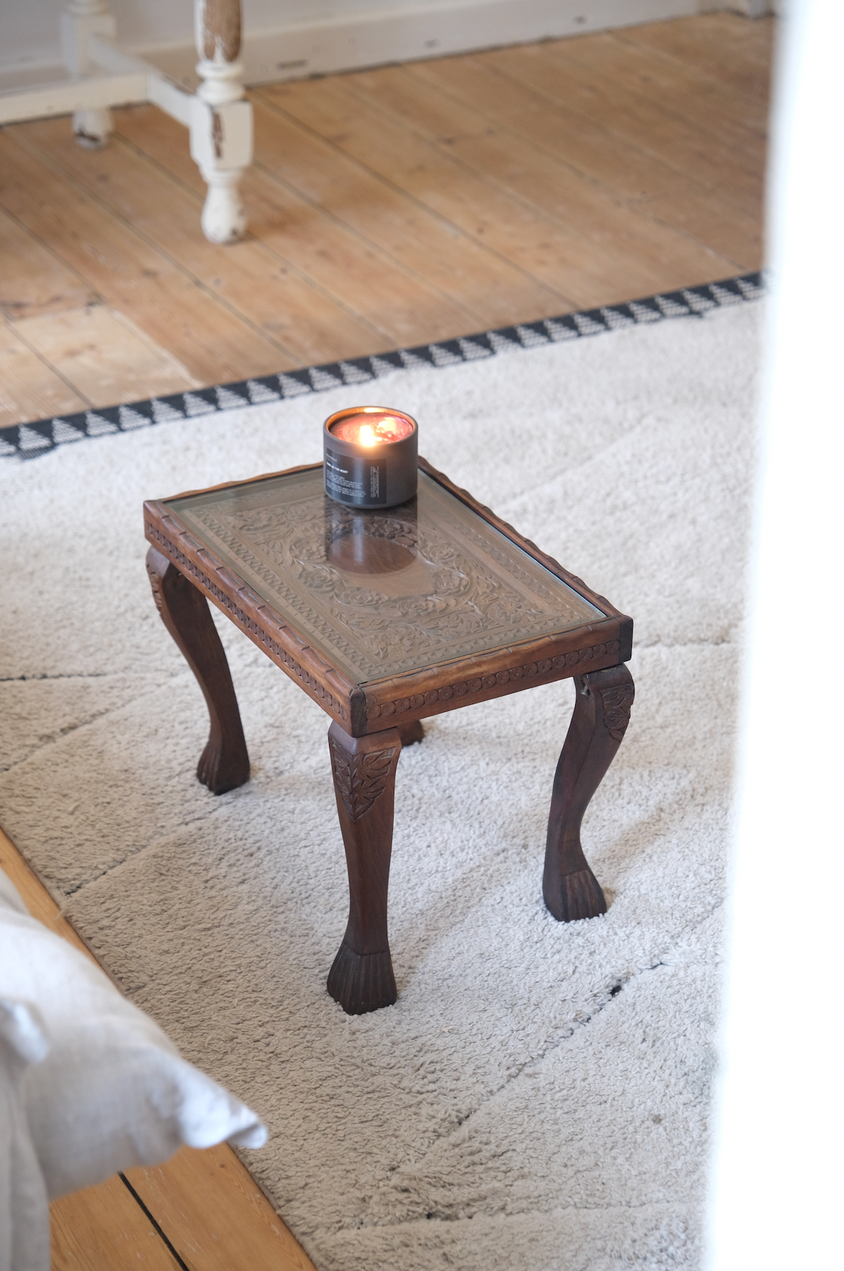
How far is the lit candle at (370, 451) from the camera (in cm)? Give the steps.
Edge pixels: (370, 406), (370, 508)
Physical size ≈ 9.8 cm
Size in the image = 508 - 406 = 102 px
Focal length ≈ 3040 px
Distance from the camera = focal length · physical size / size in the image = 3040 · 9.8 / 102 = 292.1 cm
